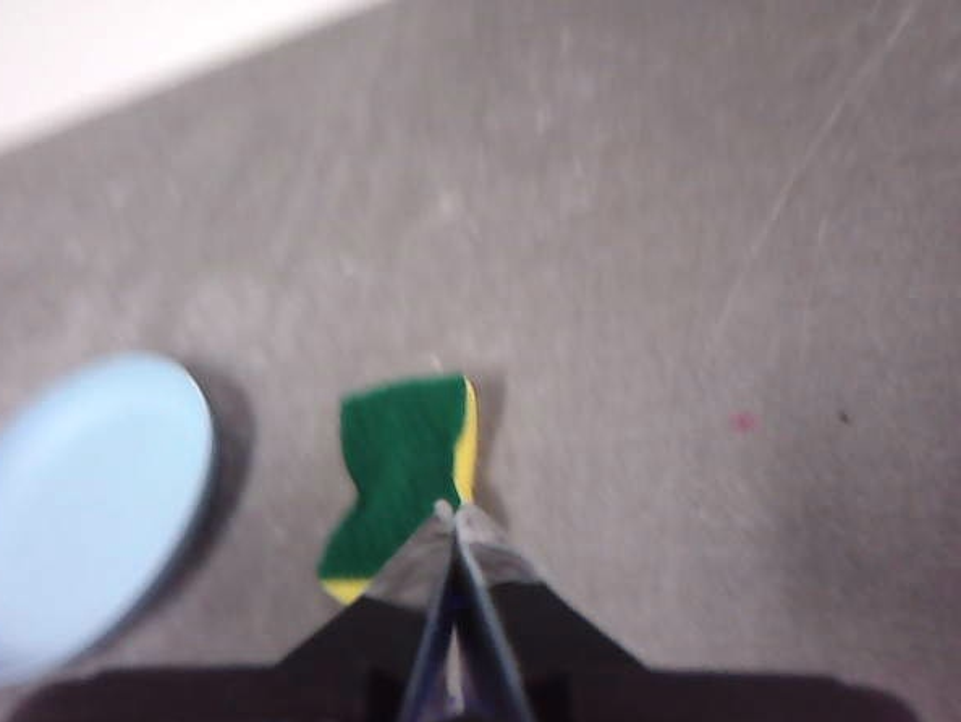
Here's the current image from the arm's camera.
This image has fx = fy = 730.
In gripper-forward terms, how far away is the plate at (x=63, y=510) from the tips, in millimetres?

269

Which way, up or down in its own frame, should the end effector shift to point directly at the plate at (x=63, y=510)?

down

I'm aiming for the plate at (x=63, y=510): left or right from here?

left

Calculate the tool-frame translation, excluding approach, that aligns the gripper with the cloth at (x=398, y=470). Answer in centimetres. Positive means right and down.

[-2.5, 8.0]

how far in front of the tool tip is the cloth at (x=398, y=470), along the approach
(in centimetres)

17.4

